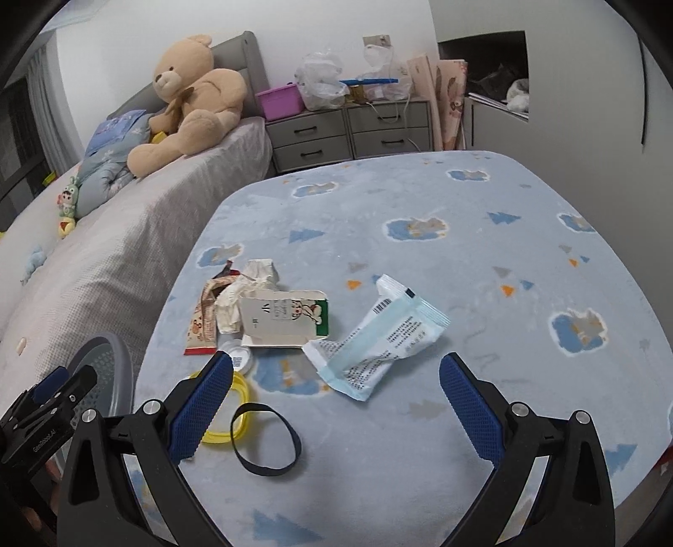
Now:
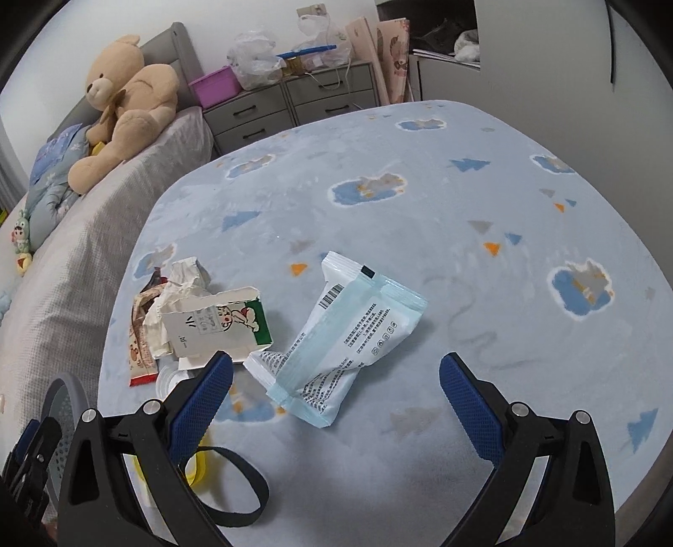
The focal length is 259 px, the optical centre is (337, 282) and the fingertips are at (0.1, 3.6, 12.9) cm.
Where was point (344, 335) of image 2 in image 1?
[387, 334]
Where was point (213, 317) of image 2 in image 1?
[287, 307]
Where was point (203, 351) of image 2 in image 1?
[269, 333]
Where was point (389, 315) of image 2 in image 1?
[421, 326]
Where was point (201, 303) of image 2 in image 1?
[276, 295]
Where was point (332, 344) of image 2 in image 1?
[377, 340]
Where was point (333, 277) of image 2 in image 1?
[385, 293]
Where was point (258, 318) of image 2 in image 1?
[322, 314]
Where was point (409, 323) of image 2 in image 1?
[434, 334]
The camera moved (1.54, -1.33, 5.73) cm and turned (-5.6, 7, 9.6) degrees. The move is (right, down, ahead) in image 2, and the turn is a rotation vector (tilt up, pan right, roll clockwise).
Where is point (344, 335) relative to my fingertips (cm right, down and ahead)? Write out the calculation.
Same point in image 1: (387, 334)
Lens distortion: small
Corrected for the turn = (387, 334) rotated by (5.6, -7, -9.6) degrees = (360, 301)
Shift in y = 301 − 335 = -34 px
Pixels from centre = 301 − 282 = 19 px
Depth = (focal length × move down − pixels from centre × move ahead) / shift = (259 × (-1.33) − 19 × 5.73) / (-34) = (-344.47 − 108.87) / (-34) = -453.34 / (-34) = 13.3 cm
Right of the camera = (x − centre x) × depth / focal length = (344 − 337) × 13.3 / 259 = 0.4 cm
Down from the camera = (y − centre y) × depth / focal length = (335 − 282) × 13.3 / 259 = 2.7 cm
From the fingertips = (right, down, depth) − fingertips = (0.4, 2.7, 13.3) − (0.1, 3.6, 12.9) = (0.3, -0.9, 0.4) cm
Between the fingers? maybe
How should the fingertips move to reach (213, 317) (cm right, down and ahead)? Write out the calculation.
Same point in image 1: (287, 307)
Lens distortion: too large to triangulate
Estimated depth ≈ 16.0 cm
Right of the camera ≈ -8.4 cm
Down from the camera ≈ 2.4 cm
From the fingertips = (right, down, depth) − fingertips = (-8.4, 2.4, 16.0) − (0.1, 3.6, 12.9) = (-8.5, -1.2, 3.1) cm
Between the fingers? no
